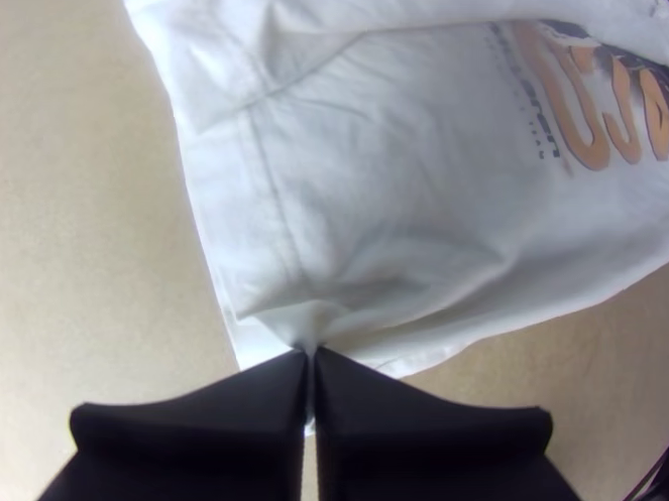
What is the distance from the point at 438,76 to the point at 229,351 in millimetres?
148

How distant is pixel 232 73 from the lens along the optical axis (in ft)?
0.392

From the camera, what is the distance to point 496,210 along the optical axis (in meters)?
0.142

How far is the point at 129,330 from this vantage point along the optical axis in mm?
114

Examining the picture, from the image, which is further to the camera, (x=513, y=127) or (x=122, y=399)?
(x=513, y=127)

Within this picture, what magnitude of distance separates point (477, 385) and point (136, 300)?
14.6 cm

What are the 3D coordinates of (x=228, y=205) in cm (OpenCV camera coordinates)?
(-3.9, -1.7, 12.3)

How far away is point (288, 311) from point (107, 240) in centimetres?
7.7

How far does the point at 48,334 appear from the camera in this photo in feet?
0.349

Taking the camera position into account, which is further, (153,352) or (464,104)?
(464,104)

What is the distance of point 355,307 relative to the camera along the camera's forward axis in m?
0.125

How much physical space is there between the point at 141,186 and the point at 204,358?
0.071 metres

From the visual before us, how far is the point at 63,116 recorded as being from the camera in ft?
0.373

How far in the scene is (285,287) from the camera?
0.123 m

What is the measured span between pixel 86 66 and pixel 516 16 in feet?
0.747

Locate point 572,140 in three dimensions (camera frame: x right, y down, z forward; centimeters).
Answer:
(13.6, -6.3, 15.6)

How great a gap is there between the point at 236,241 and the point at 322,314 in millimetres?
40

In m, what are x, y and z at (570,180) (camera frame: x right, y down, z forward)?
(0.126, -0.038, 0.152)

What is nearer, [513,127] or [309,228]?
[309,228]

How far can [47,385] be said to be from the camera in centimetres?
10.4

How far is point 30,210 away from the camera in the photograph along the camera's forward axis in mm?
108
